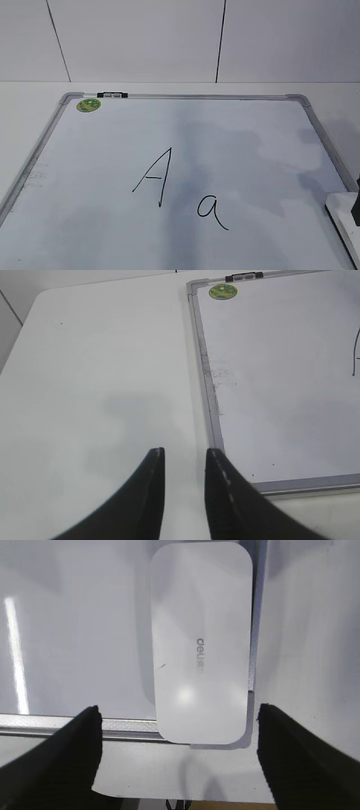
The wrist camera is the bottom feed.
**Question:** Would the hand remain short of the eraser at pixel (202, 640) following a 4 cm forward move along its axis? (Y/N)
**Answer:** Y

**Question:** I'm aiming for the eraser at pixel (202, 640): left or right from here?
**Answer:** right

